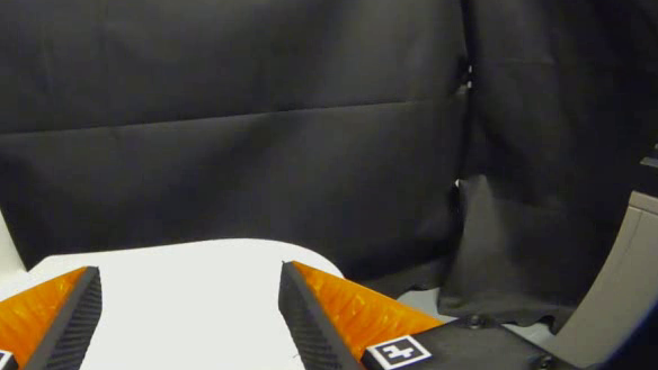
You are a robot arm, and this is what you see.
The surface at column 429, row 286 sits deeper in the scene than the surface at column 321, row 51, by 31 centimetres.
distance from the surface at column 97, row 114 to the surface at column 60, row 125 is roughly 9 centimetres
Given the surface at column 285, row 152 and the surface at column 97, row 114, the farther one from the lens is the surface at column 285, row 152.
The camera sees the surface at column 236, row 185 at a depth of 77 centimetres.
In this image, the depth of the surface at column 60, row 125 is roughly 60 centimetres.
